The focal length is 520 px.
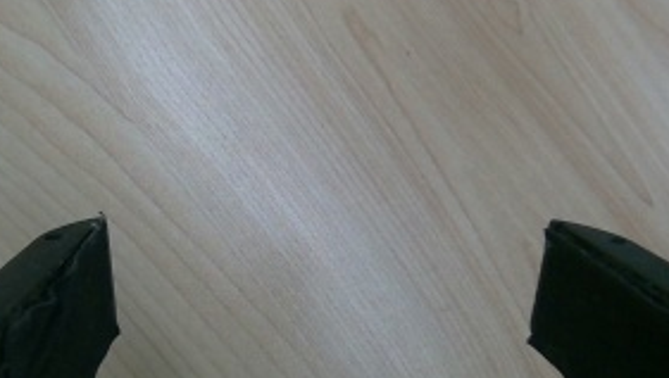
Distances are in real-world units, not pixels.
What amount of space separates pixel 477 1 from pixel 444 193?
0.082 metres

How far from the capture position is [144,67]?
18.3cm

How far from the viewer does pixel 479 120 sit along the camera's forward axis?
0.218m

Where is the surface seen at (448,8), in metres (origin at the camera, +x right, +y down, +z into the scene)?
(0.046, -0.073, 0.219)

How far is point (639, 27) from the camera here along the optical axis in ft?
0.801

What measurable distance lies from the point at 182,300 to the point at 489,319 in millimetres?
120

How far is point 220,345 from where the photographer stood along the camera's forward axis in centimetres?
18.2

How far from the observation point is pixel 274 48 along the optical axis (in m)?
0.197

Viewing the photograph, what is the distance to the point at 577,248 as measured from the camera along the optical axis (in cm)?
8.9

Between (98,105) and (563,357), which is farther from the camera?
(98,105)

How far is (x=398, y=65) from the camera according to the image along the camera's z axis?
0.211m

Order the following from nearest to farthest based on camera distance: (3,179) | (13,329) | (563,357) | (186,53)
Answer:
(13,329) → (563,357) → (3,179) → (186,53)

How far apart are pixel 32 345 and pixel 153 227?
0.119 meters

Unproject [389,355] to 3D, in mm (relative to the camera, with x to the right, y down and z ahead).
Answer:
(21, 64, 199)

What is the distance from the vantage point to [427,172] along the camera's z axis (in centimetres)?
21.0

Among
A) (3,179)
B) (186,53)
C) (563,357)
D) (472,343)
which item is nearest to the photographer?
(563,357)

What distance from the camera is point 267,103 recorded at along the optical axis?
0.639 ft

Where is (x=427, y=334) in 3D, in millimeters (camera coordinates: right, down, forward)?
(36, 56, 204)

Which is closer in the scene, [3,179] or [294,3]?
[3,179]

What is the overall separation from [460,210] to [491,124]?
0.038 metres

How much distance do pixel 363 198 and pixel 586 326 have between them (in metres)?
0.120

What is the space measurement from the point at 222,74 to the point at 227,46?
0.036 ft

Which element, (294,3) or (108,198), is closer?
(108,198)
